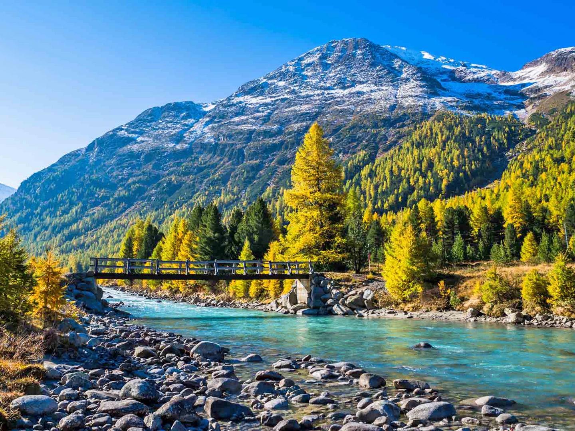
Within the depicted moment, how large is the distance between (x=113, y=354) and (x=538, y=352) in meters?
16.2

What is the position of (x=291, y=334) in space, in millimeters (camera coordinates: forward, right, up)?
(22648, 173, -6598)

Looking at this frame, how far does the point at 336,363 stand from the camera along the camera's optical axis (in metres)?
14.0

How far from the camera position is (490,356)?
15.9 meters

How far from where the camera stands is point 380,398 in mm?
9987

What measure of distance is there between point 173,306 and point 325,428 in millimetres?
42011

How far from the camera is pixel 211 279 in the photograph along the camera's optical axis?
117ft

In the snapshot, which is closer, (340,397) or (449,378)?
(340,397)

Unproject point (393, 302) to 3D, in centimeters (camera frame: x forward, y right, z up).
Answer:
(3513, 888, -734)

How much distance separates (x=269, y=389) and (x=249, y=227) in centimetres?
5163

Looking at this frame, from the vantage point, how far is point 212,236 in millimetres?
60994

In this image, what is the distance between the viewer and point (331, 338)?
68.6ft

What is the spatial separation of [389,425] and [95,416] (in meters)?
5.62

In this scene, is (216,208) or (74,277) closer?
(74,277)

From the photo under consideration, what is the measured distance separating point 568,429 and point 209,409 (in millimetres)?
7080

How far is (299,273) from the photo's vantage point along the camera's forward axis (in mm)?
38046

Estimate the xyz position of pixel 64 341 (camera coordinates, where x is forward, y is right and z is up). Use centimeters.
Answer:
(1336, -756, -425)

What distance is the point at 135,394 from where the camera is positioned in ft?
28.6

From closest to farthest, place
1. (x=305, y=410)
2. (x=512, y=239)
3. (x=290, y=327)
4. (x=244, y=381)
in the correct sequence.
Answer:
(x=305, y=410) → (x=244, y=381) → (x=290, y=327) → (x=512, y=239)

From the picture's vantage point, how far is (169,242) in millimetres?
72857

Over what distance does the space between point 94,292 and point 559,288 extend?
1394 inches

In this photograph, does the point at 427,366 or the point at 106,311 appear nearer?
the point at 427,366

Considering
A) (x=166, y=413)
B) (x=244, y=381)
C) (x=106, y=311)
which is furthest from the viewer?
(x=106, y=311)
